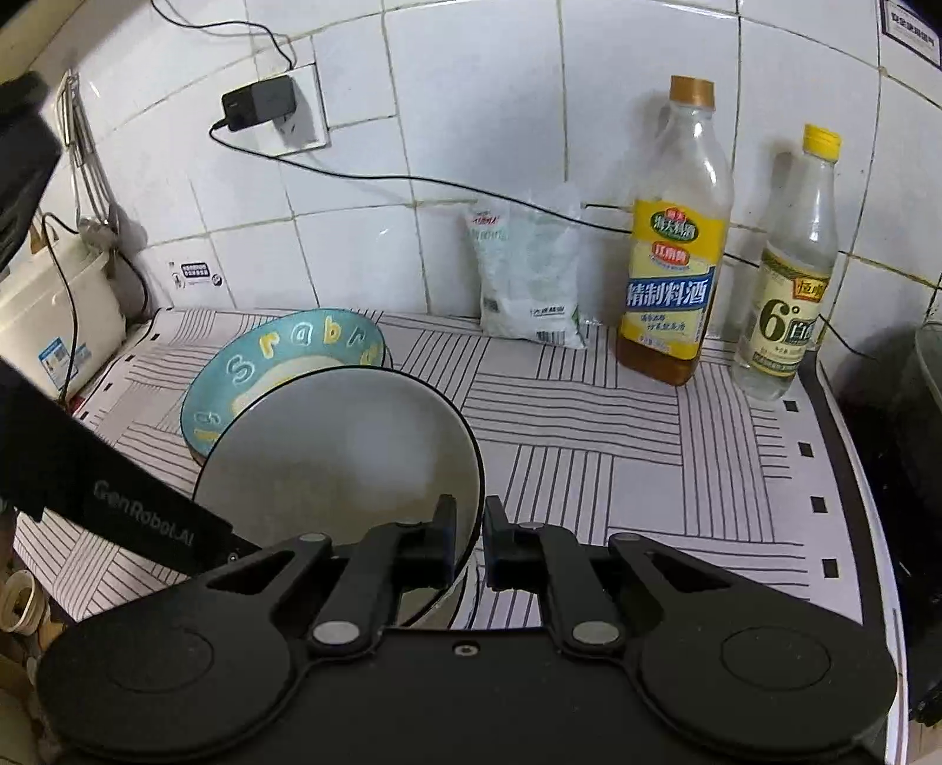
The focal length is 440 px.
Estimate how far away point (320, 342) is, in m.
0.40
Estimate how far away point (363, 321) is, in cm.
38.5
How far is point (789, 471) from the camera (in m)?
0.28
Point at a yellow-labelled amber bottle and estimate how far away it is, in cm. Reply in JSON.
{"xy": [685, 189], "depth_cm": 26.0}
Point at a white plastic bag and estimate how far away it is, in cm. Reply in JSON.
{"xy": [528, 253], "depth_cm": 35.6}
